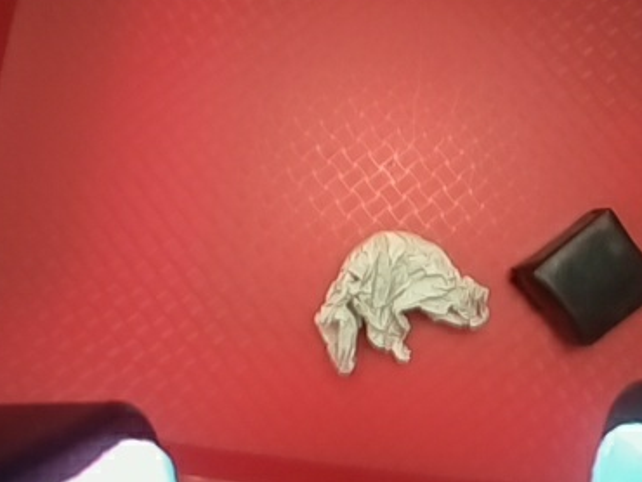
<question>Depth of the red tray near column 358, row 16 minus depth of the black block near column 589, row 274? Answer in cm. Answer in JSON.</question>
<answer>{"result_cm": 4.6}</answer>
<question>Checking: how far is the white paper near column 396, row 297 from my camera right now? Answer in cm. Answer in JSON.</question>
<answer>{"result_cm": 27.5}</answer>
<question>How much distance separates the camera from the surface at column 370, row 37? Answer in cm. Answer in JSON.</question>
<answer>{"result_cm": 30.0}</answer>
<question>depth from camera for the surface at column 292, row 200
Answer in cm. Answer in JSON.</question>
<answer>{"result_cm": 29.5}</answer>
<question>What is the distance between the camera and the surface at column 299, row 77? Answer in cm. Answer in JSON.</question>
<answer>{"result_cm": 30.1}</answer>
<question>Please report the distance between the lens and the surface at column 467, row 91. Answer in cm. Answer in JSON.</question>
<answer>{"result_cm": 29.3}</answer>
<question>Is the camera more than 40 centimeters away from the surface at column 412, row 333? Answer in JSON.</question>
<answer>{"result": false}</answer>
